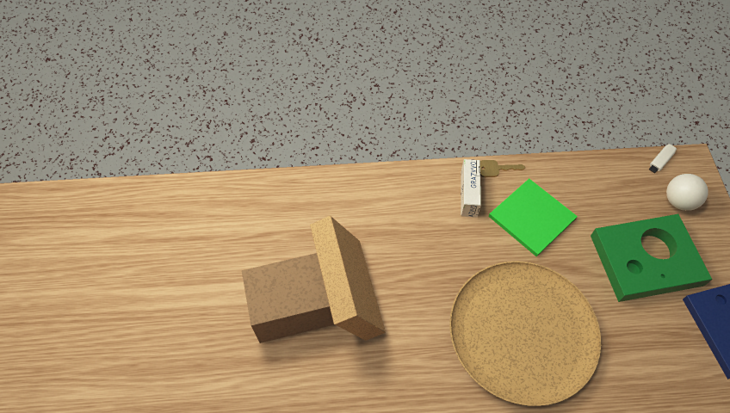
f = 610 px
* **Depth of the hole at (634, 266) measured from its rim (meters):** 0.009 m
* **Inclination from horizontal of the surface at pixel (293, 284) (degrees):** 0 degrees
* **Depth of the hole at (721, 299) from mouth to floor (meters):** 0.004 m
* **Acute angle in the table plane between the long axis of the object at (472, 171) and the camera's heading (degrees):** 5 degrees
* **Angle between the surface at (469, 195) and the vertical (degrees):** 89 degrees
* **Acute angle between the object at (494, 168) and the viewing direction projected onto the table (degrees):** 89 degrees
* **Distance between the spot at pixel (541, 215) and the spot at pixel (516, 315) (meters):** 0.119 m
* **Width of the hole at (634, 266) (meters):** 0.016 m
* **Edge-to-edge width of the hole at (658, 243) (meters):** 0.036 m
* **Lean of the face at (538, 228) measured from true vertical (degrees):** 90 degrees
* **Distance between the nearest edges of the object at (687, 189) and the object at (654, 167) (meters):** 0.024 m
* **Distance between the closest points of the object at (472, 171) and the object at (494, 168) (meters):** 0.004 m
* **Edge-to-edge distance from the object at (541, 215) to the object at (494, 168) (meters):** 0.016 m
